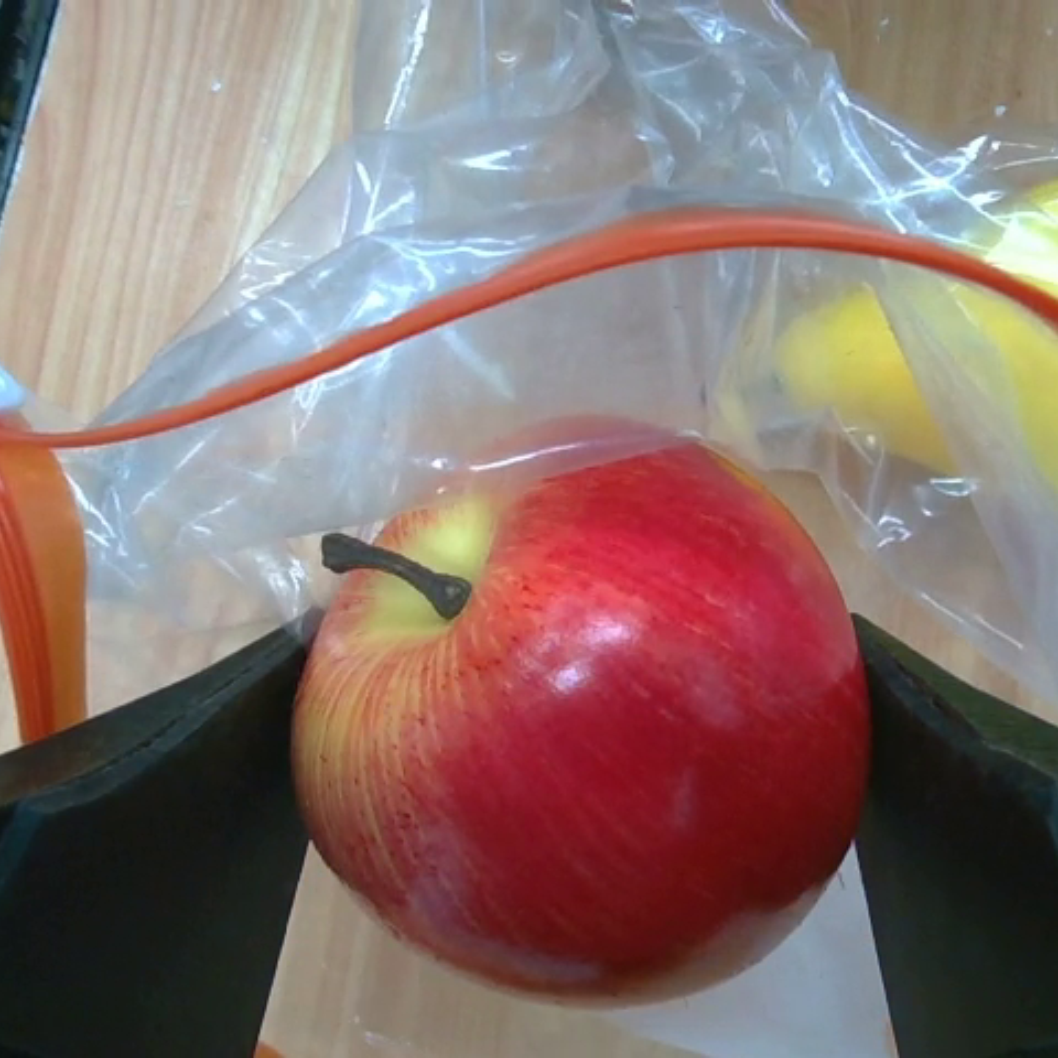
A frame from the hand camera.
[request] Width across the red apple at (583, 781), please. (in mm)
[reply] 73
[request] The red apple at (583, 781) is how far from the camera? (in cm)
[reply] 9.1
